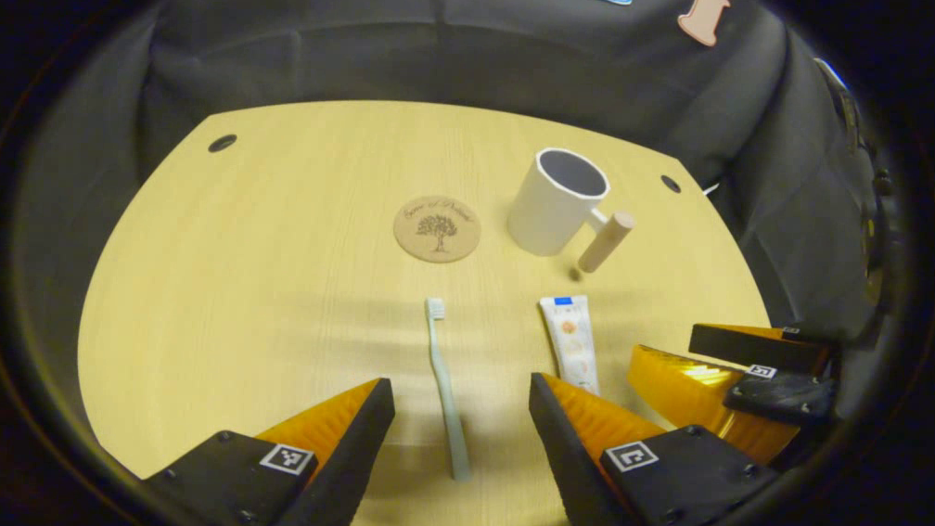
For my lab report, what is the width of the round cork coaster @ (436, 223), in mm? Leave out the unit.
98
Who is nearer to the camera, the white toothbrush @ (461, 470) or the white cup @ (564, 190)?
white toothbrush
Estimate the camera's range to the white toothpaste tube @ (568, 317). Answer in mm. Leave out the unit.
255
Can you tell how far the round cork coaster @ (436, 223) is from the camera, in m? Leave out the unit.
0.331
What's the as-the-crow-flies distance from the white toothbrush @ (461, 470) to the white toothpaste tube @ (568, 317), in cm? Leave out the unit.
17.9
